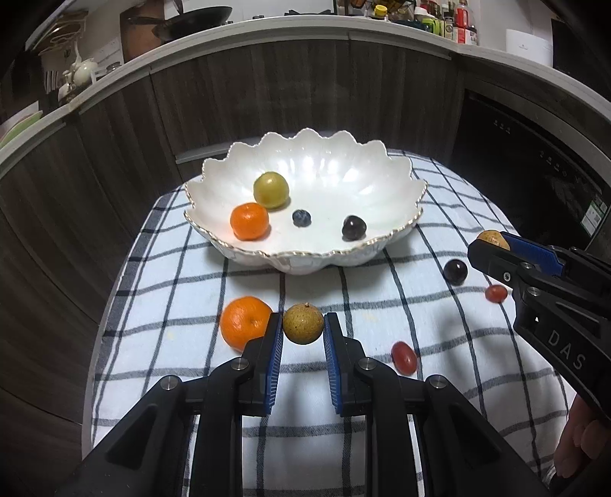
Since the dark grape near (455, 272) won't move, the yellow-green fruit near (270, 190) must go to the right in the image to meet it.
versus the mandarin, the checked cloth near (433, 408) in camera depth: closer
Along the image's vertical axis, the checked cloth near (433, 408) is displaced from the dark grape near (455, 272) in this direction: down.
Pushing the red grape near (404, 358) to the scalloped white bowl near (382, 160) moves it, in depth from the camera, farther
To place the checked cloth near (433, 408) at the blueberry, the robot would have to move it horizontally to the left in the image.
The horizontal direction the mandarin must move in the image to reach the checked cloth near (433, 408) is right.
